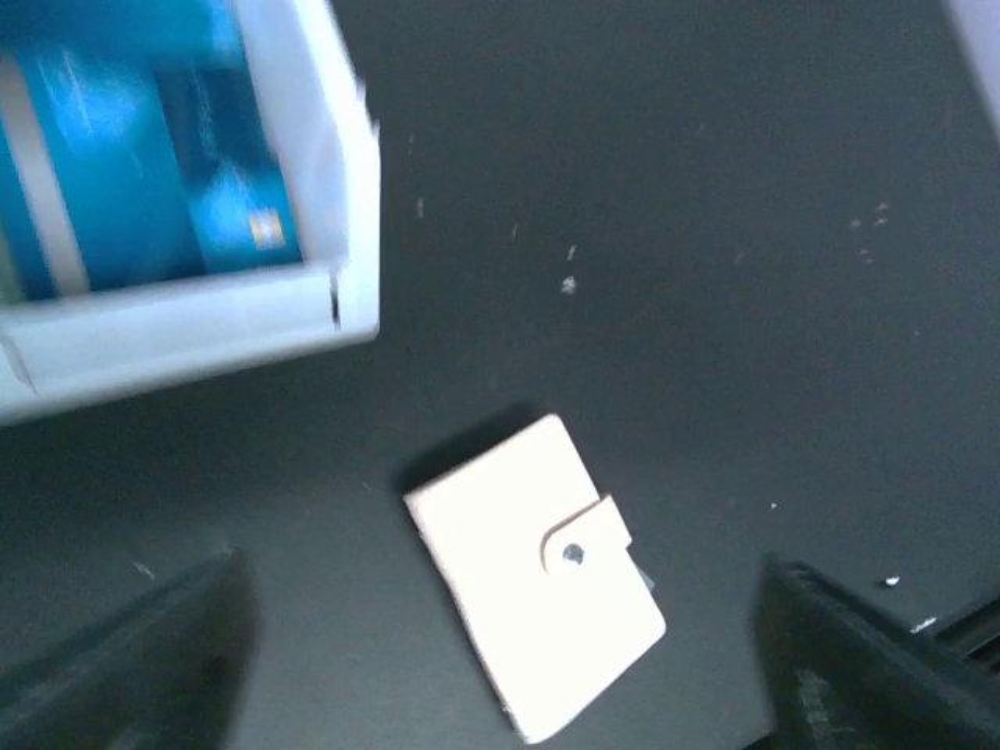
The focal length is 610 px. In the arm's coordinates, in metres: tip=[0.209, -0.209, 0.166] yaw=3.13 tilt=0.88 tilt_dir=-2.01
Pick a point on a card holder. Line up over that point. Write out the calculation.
Card holder: at (541, 617)
Going straight down, the gripper lands at: (321, 589)
Gap right in the image ≈ 0.087 m
Gap up in the image ≈ -0.010 m
Image right, in the arm's axes = (cos(yaw), sin(yaw)) = (cos(3.13), sin(3.13)) = (-1.000, 0.012)
Image up, in the arm's axes = (-sin(yaw), cos(yaw)) = (-0.012, -1.000)
Move = gap right · image right + gap up · image up = 0.087 · (-1.000, 0.012) + (-0.010) · (-0.012, -1.000) = (-0.087, 0.011) m
Target = tip + move = (0.209, -0.209) + (-0.087, 0.011) = (0.122, -0.198) m
Length of the move = √((-0.087)² + 0.011²) = 0.088 m
Lined up to begin with (within 0.02 m)? 0.088 ≥ 0.02, so no
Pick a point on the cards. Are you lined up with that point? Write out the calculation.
Cards: at (141, 172)
Going straight down, the gripper lands at: (321, 589)
Gap right in the image ≈ -0.083 m
Gap up in the image ≈ 0.140 m
Image right, in the arm's axes = (cos(yaw), sin(yaw)) = (cos(3.13), sin(3.13)) = (-1.000, 0.012)
Image up, in the arm's axes = (-sin(yaw), cos(yaw)) = (-0.012, -1.000)
Move = gap right · image right + gap up · image up = -0.083 · (-1.000, 0.012) + 0.140 · (-0.012, -1.000) = (0.081, -0.141) m
Target = tip + move = (0.209, -0.209) + (0.081, -0.141) = (0.290, -0.350) m
Length of the move = √(0.081² + (-0.141)²) = 0.163 m
Lined up (within 0.02 m)? 0.163 ≥ 0.02, so no
